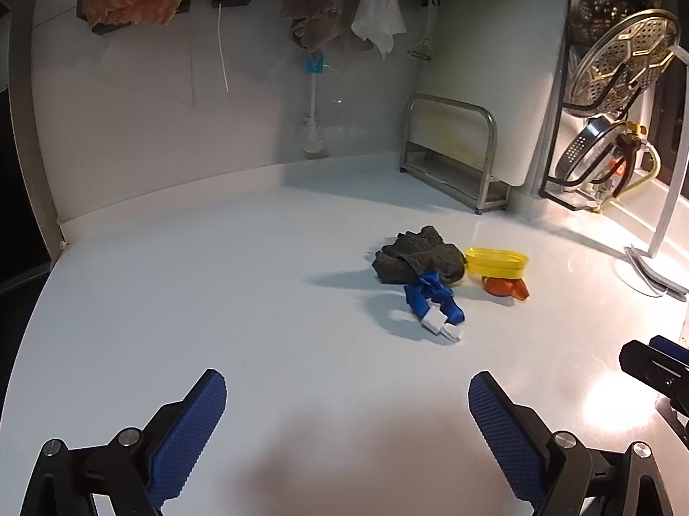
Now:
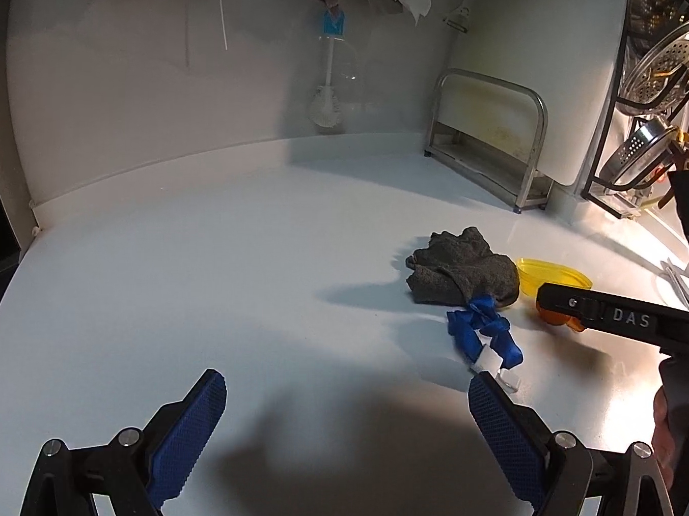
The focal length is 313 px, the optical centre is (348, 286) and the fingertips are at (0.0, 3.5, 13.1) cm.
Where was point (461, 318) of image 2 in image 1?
[414, 289]
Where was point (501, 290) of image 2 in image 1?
[447, 269]
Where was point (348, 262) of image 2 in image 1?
[330, 257]
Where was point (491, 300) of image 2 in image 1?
[436, 275]
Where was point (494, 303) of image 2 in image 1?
[441, 277]
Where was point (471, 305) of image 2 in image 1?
[421, 279]
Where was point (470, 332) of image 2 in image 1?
[421, 300]
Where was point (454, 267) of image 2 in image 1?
[410, 254]
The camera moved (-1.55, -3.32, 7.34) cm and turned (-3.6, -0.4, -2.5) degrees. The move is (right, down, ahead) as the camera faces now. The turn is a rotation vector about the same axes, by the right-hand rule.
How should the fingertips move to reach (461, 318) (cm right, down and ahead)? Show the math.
Match in image 1: (414, 289)
Lens distortion: small
With the camera's turn undone = (414, 289) rotated by (3.6, 0.4, 2.5) degrees = (417, 272)
Shift in y = 272 - 318 = -46 px
Pixels from centre = 272 - 286 = -14 px
Depth = (focal length · move down - pixels from centre · move ahead) / shift = (313 · (-3.32) - (-14) · 7.34) / (-46) = (-1039.16 - (-102.76)) / (-46) = -936.4 / (-46) = 20.4 cm
Right of the camera ≈ 7.8 cm
Down from the camera ≈ 2.2 cm
From the fingertips = (right, down, depth) - fingertips = (7.8, 2.2, 20.4) - (0.0, 3.5, 13.1) = (7.8, -1.3, 7.3) cm
Between the fingers? no
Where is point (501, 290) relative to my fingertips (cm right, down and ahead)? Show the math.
Match in image 1: (447, 269)
Lens distortion: too large to triangulate
Depth by eye ≈ 21.1 cm
Right of the camera ≈ 11.3 cm
Down from the camera ≈ 0.3 cm
From the fingertips = (right, down, depth) - fingertips = (11.3, 0.3, 21.1) - (0.0, 3.5, 13.1) = (11.3, -3.2, 8.0) cm
Between the fingers? no
